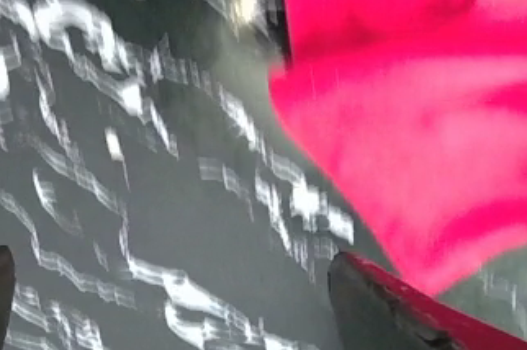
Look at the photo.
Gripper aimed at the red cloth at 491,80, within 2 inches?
no
